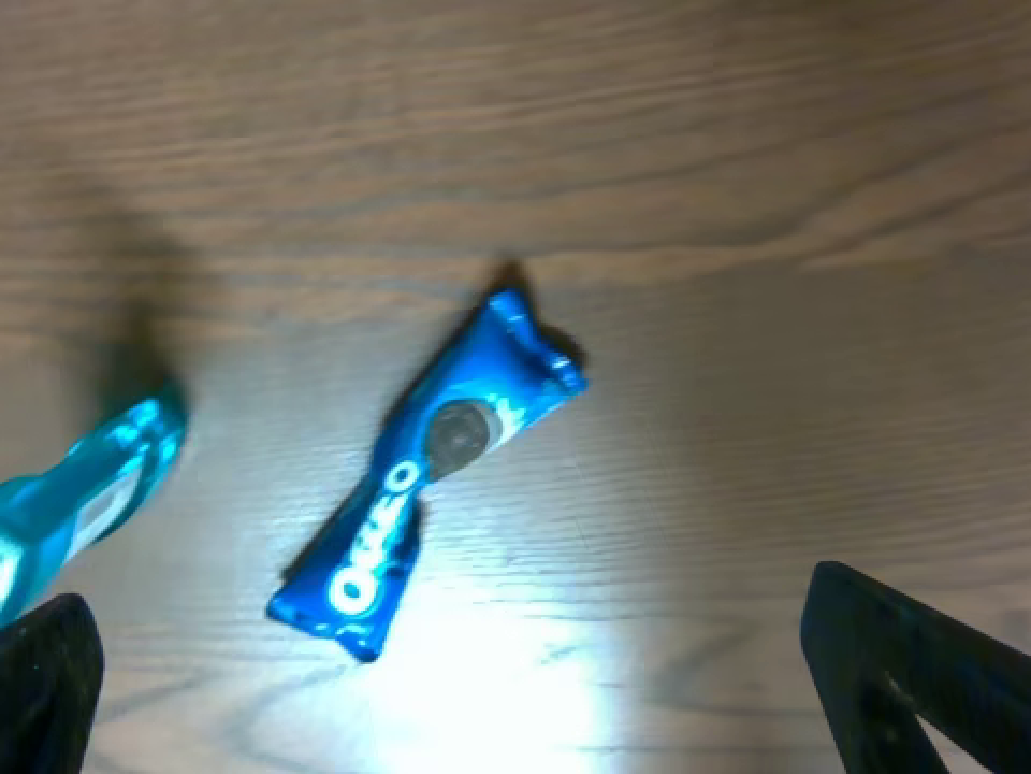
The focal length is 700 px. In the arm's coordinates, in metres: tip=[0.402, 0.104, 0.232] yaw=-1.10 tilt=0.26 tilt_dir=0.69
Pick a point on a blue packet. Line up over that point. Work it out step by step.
Blue packet: at (503, 377)
Spot straight below the gripper: (464, 382)
Offset right in the picture ≈ 0.018 m
Offset up in the picture ≈ 0.002 m
Picture right, in the arm's axes = (cos(yaw), sin(yaw)) = (cos(-1.10), sin(-1.10)) = (0.454, -0.891)
Picture up, in the arm's axes = (-sin(yaw), cos(yaw)) = (0.891, 0.454)
Move = offset right × picture right + offset up × picture up = 0.018 × (0.454, -0.891) + 0.002 × (0.891, 0.454) = (0.010, -0.015) m
Goal = tip + move = (0.402, 0.104) + (0.010, -0.015) = (0.412, 0.089) m
Length of the move = √(0.010² + (-0.015)²) = 0.018 m
Already lined up (within 0.02 m)? 0.018 < 0.02, so yes
